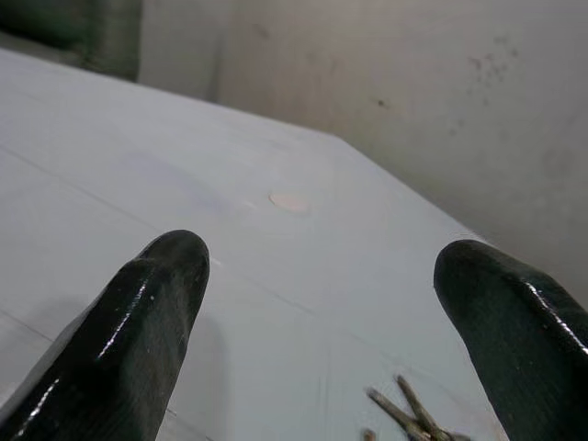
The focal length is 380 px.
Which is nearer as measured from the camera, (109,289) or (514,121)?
(109,289)

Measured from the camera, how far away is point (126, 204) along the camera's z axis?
267 mm

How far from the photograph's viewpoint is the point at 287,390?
17.6 centimetres

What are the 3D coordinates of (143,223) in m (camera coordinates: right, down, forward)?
(-0.106, 0.001, 0.254)

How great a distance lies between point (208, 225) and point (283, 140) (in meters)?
0.467

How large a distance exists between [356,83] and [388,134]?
0.176 metres

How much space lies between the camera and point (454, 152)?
2.780ft

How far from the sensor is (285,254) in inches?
11.55

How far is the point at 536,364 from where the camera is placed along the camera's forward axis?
0.066 meters

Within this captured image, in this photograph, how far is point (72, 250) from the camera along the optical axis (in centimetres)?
20.3

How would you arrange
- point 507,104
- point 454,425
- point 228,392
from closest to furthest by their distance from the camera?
point 228,392 < point 454,425 < point 507,104

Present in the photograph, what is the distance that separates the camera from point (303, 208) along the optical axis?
0.404 metres

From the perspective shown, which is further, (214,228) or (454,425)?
(214,228)

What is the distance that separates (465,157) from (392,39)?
13.55 inches

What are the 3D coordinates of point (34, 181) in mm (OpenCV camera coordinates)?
(-177, -27, 247)

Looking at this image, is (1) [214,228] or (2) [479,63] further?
(2) [479,63]

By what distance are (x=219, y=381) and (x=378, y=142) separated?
2.748ft

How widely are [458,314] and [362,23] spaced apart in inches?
41.01

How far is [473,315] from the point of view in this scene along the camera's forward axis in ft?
0.280

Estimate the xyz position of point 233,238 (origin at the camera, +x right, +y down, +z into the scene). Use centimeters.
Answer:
(-4.9, 1.3, 28.4)

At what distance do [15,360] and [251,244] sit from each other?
0.167m

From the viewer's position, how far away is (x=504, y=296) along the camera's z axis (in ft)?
0.243

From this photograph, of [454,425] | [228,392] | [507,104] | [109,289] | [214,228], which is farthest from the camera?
[507,104]
